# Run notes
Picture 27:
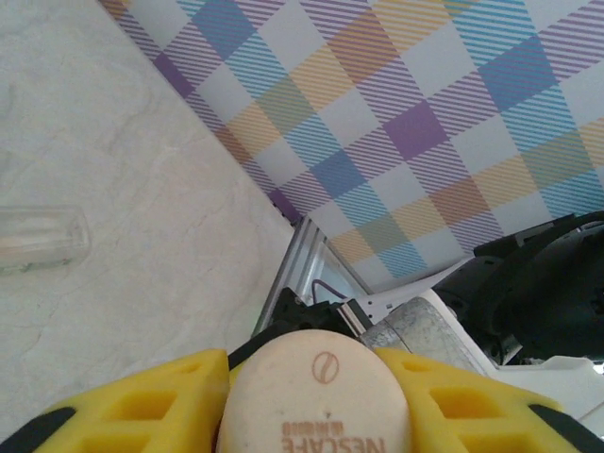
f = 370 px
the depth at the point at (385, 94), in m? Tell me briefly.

Maybe 0.649 m.

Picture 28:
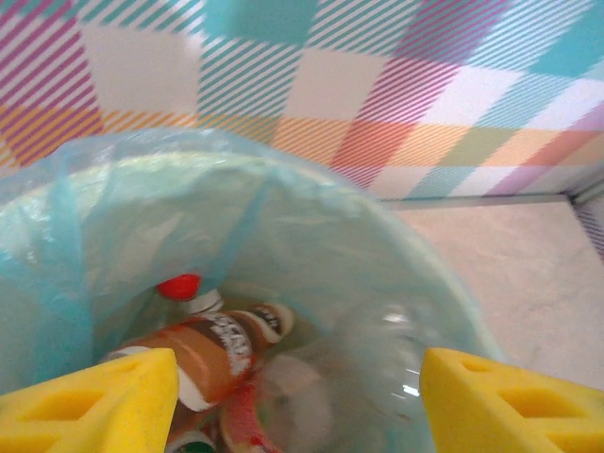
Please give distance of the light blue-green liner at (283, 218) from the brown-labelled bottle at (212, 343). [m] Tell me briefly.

The distance is about 0.089 m.

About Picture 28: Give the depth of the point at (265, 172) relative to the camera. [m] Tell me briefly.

Roughly 0.199 m.

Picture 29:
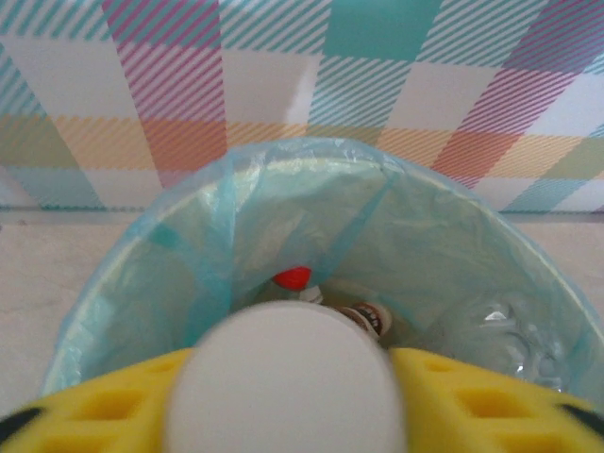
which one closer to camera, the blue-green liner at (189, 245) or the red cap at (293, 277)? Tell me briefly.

The blue-green liner is nearer.

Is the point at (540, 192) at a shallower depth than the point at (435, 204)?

No

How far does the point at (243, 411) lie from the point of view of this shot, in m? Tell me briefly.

0.063 m, roughly.

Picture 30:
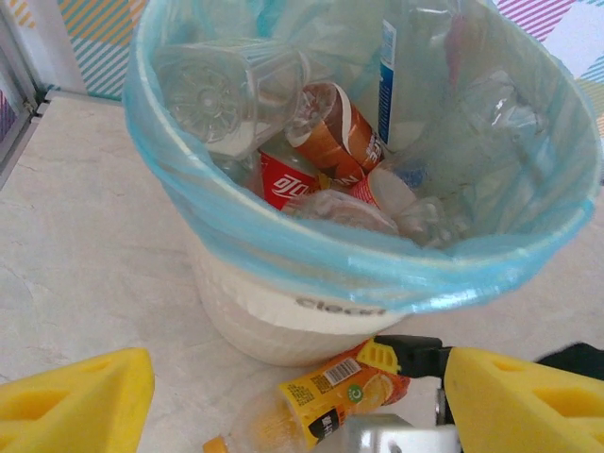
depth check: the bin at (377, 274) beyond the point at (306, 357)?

No

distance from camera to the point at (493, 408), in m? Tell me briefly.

Somewhere near 0.073 m.

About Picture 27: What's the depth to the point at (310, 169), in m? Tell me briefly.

Roughly 0.776 m.

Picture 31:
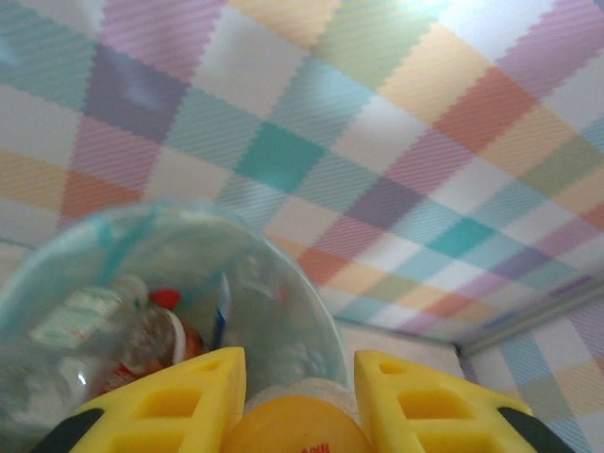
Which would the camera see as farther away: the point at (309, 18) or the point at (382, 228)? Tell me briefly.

It would be the point at (382, 228).

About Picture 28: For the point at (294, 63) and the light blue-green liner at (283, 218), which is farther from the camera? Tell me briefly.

My answer is the point at (294, 63).

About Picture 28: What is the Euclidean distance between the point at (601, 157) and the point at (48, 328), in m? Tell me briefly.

About 0.835 m.

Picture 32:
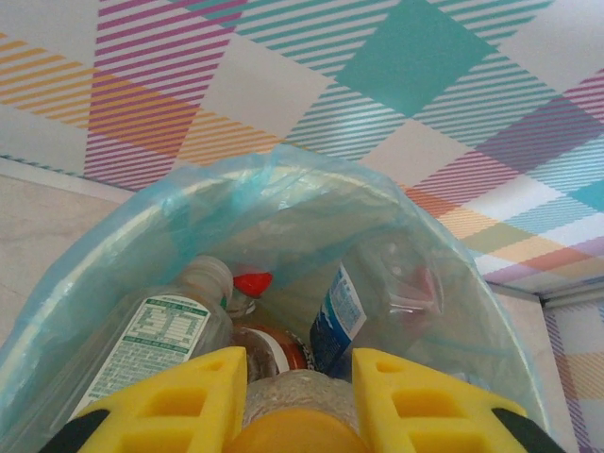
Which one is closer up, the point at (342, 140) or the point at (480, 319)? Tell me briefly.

Should be the point at (480, 319).

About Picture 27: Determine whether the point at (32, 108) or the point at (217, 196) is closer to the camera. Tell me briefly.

The point at (32, 108) is closer.

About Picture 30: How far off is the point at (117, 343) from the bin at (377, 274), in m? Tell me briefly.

Just about 0.340 m.

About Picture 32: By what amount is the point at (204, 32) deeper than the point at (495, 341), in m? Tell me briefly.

I'd say 0.051 m.

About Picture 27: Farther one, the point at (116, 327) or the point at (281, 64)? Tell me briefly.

The point at (281, 64).

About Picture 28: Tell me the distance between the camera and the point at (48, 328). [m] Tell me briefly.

Approximately 0.188 m.

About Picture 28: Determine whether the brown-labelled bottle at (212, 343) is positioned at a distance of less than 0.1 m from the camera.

No

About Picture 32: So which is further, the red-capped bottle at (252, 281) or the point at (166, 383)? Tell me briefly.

The red-capped bottle at (252, 281) is farther.

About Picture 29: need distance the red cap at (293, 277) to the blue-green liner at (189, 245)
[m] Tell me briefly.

They're about 0.102 m apart.

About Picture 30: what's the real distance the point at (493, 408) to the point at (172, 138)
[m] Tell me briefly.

Looks like 0.137 m.

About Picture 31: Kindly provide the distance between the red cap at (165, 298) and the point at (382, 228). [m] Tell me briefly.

Somewhere around 0.345 m.

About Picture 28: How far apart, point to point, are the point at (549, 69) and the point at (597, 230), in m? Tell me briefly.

Approximately 0.510 m.

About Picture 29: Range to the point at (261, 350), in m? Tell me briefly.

It's 0.071 m away.

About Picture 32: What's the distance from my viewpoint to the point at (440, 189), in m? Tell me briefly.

Roughly 0.454 m.

